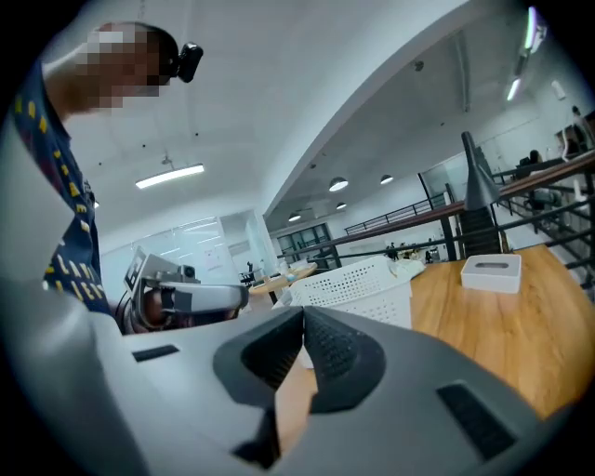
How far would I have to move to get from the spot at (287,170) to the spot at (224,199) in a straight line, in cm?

197.8 cm

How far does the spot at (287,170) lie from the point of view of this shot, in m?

2.071 m

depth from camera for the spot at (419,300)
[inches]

15.8 in

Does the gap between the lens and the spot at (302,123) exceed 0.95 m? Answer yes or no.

Yes

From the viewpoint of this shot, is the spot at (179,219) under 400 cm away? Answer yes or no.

Yes

